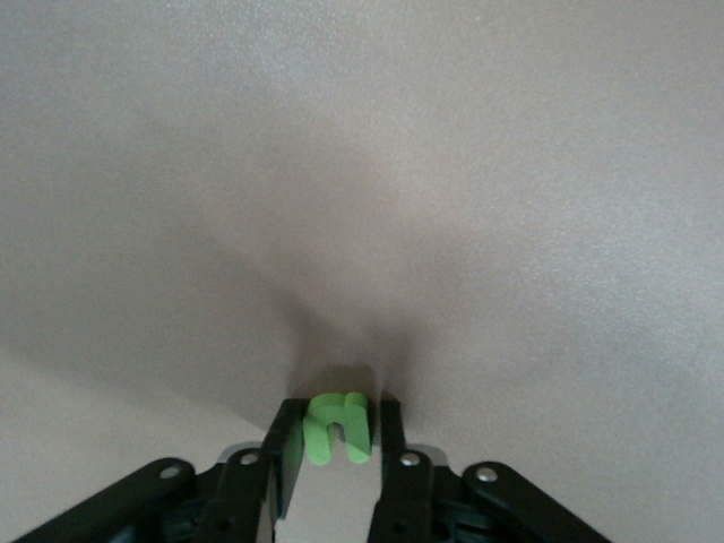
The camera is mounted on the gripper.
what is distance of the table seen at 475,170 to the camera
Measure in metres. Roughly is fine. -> ~0.13 m
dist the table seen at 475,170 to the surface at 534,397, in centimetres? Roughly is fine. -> ~8 cm
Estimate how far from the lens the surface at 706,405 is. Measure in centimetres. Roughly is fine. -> ~15 cm
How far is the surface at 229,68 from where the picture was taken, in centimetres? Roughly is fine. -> ~13 cm
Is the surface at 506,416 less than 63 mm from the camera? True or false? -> false
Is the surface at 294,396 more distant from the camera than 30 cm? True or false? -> false
